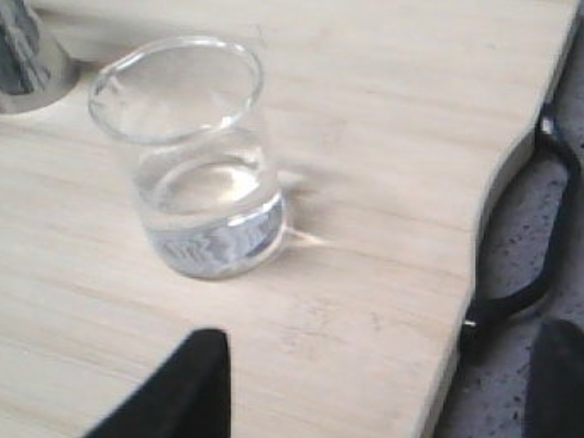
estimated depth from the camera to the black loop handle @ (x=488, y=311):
9.8 inches
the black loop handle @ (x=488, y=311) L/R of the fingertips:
right
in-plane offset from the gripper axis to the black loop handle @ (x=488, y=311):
right 1.2 inches / down 2.3 inches
